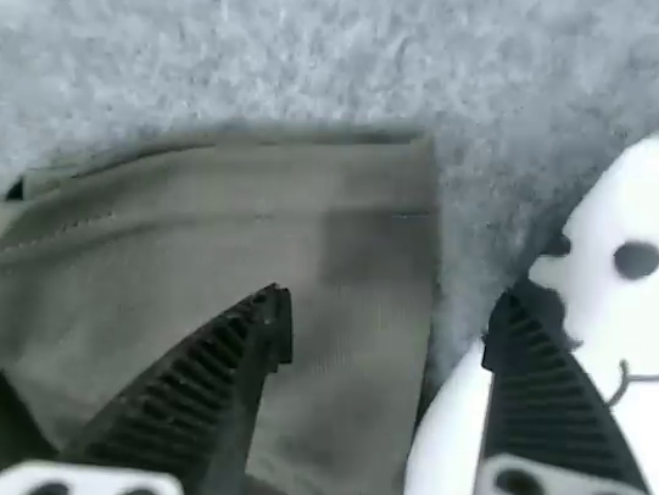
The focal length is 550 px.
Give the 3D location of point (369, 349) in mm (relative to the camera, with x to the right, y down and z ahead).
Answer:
(11, 27, 146)

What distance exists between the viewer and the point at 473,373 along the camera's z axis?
0.137 meters

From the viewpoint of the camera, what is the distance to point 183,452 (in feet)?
0.284

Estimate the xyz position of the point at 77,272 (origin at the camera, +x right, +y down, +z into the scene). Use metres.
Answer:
(-0.065, 0.006, 0.143)

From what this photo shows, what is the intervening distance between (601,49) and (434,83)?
0.033 m

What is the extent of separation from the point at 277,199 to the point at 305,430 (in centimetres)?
6.5

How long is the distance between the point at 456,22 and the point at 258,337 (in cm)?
7.4

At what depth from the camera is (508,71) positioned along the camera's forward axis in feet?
0.366

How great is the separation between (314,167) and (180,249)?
0.135 feet

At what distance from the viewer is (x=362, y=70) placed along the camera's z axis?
0.113 m

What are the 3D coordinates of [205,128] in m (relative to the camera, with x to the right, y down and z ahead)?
(-0.028, -0.026, 0.122)

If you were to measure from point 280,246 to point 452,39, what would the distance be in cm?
6.1

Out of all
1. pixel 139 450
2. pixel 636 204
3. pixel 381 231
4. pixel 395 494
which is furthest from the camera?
pixel 395 494

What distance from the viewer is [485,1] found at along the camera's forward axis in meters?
0.105

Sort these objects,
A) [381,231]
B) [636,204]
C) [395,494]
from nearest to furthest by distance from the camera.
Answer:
[636,204]
[381,231]
[395,494]

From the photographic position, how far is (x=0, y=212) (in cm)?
13.3

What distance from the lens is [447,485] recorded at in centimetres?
15.1

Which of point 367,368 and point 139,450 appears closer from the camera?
point 139,450

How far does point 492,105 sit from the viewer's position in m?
0.115

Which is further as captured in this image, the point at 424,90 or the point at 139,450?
the point at 424,90

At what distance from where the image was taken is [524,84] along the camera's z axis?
11.3cm

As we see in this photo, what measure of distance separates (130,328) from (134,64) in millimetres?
71

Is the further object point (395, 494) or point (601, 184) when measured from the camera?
point (395, 494)
